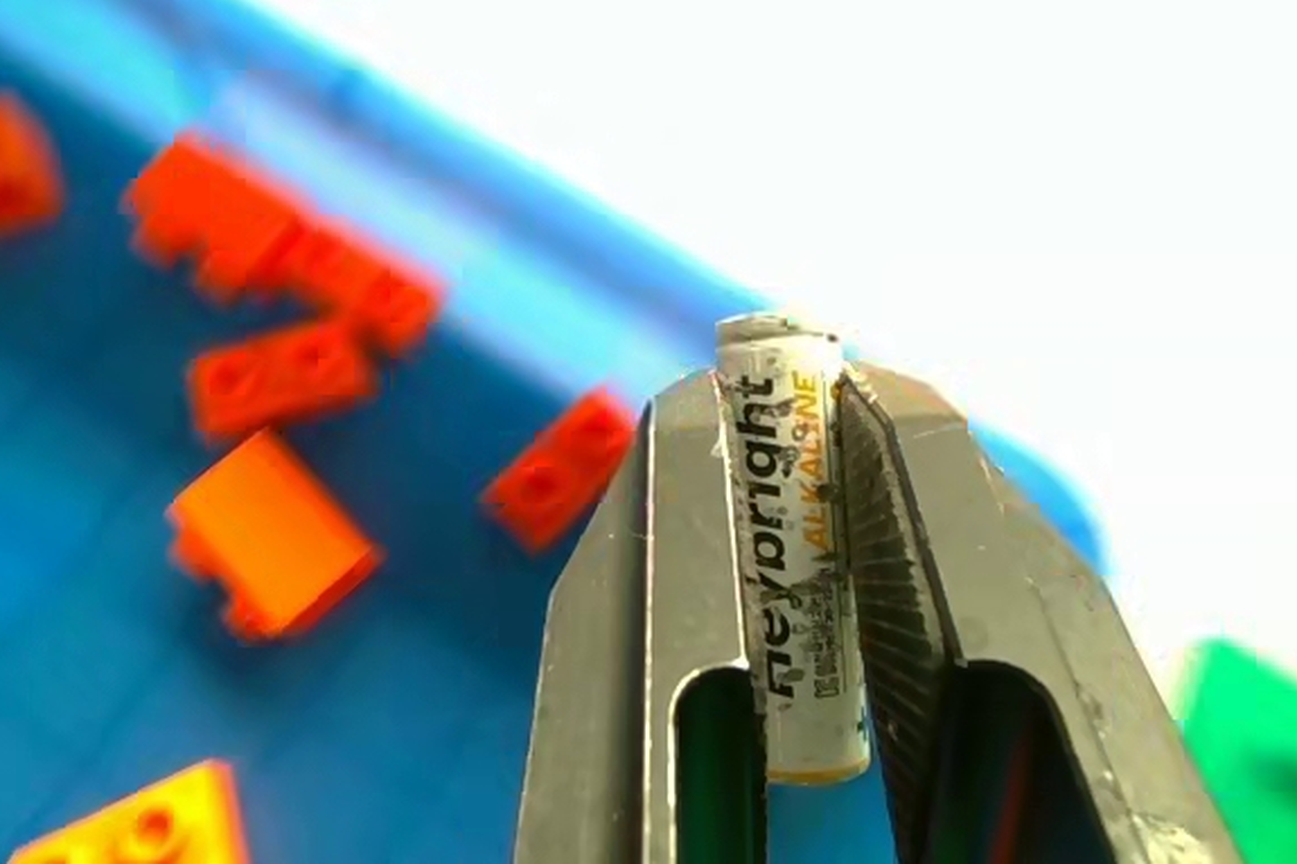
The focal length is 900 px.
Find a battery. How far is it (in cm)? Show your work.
Location: (783, 547)
Opposite edges: (779, 315), (807, 781)
Size in the image = sqrt((807 - 779)**2 + (781 - 315)**2) = 467 px
True size ~ 4.9 cm
Depth = focal length * true size / size in the image = 900 * 4.9 / 467 = 9.4 cm
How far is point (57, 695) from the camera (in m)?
0.15
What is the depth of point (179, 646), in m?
0.15
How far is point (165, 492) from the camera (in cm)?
16.4
